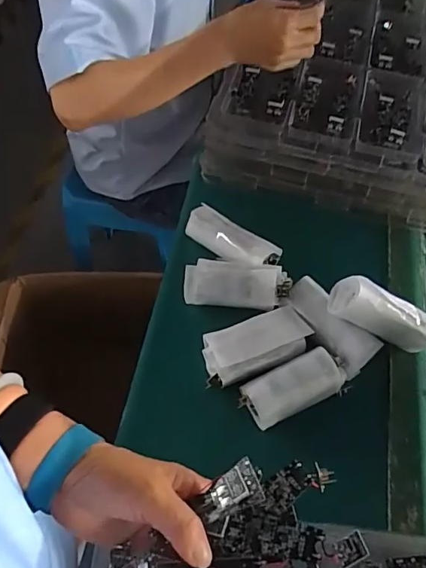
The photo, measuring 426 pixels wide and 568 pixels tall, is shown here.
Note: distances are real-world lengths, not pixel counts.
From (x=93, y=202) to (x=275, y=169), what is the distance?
546 millimetres

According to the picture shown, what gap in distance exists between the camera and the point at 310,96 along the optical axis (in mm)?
700

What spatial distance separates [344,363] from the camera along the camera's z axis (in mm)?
536

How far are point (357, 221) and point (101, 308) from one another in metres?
0.583

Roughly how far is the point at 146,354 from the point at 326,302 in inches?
9.70

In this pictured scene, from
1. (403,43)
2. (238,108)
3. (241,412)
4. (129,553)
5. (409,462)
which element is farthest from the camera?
(403,43)

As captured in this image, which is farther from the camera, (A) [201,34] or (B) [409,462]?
(A) [201,34]

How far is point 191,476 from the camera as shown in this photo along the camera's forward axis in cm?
32.8

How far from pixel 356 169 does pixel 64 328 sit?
65.7 cm

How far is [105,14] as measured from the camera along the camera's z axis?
612mm

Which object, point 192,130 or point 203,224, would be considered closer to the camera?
point 203,224

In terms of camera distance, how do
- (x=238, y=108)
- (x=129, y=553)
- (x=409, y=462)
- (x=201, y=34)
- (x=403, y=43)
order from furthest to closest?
1. (x=403, y=43)
2. (x=238, y=108)
3. (x=201, y=34)
4. (x=409, y=462)
5. (x=129, y=553)

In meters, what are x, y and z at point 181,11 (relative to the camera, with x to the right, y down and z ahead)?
(-0.044, -0.400, 0.733)

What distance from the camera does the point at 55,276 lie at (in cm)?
109.7

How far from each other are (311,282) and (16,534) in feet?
1.414

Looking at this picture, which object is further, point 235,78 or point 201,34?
point 235,78

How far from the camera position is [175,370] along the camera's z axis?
0.640 meters

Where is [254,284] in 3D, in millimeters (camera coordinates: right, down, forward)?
(52, 1, 581)

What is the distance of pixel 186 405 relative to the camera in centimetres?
63.4

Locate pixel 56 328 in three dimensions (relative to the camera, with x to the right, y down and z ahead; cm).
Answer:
(-31.9, 9.3, 99.4)

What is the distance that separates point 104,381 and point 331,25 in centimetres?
75.3

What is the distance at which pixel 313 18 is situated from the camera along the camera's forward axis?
0.556 meters

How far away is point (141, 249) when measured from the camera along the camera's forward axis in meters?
1.601
